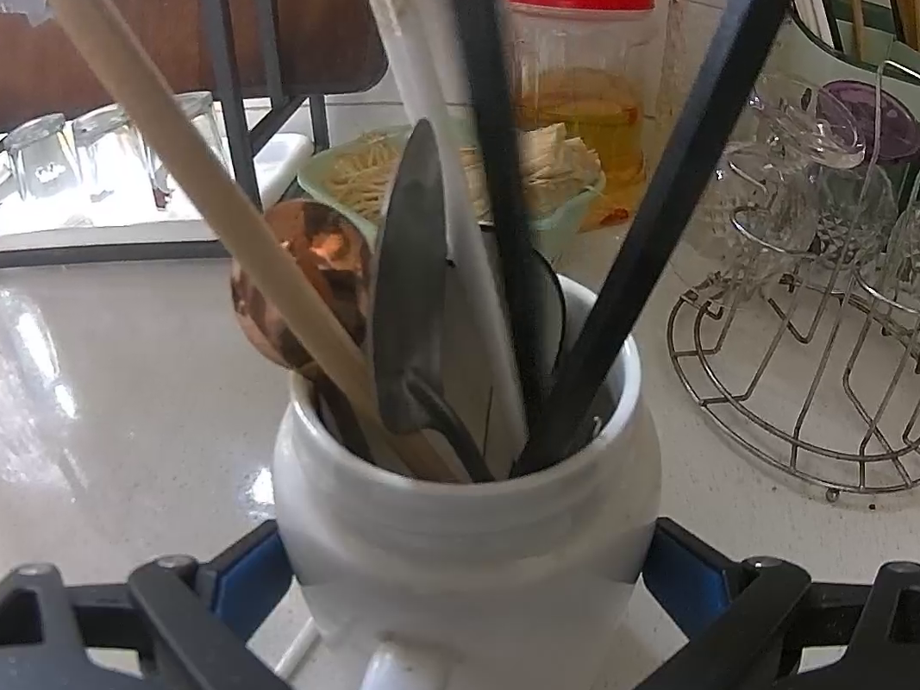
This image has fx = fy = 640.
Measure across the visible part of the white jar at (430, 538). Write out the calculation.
Real size ~ 6.4 cm
Opposite edges: (288, 554), (656, 513)
Apparent size = sqrt((656 - 288)**2 + (554 - 513)**2) = 370 px
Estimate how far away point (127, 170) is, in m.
0.400
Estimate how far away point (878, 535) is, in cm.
22.3
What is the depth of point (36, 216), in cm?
41.5
